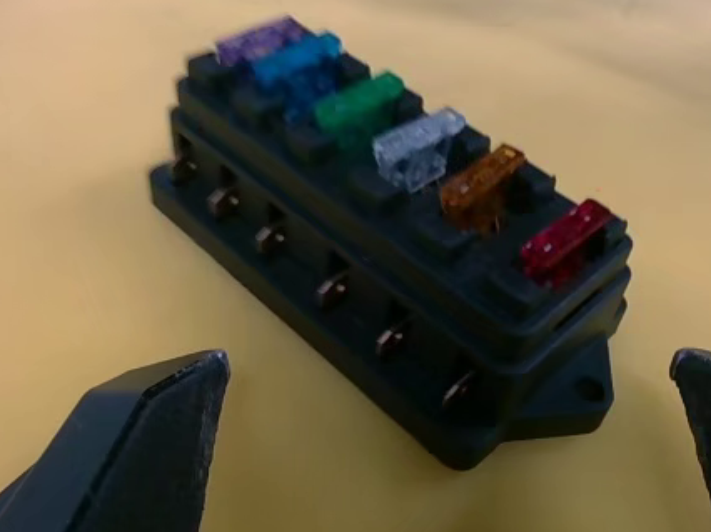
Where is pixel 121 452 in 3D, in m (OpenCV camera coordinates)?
(-0.024, 0.019, 0.067)

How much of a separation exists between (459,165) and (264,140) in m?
0.036

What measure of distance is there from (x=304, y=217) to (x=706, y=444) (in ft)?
0.247

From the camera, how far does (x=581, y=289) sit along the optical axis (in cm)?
10.1

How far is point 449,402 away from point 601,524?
31 millimetres

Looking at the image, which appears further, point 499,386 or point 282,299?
point 282,299

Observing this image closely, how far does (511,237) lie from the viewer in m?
0.107

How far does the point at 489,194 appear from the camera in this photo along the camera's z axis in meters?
0.109

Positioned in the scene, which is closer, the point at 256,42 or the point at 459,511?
the point at 459,511

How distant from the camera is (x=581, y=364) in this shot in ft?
0.371

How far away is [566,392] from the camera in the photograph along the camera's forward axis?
11.0 cm

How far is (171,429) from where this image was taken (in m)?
0.080

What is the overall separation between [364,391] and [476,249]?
0.111ft

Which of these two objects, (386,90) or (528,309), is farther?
(386,90)

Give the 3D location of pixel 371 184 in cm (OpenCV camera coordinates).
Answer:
(0.3, -1.3, 10.9)

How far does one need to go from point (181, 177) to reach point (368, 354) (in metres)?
0.062

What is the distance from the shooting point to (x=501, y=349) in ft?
0.314

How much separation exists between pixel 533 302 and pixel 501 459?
33 millimetres

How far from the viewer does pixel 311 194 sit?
0.386ft

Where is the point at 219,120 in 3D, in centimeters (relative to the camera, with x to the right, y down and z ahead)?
(-2.6, -2.8, 13.1)

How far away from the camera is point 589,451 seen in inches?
4.37
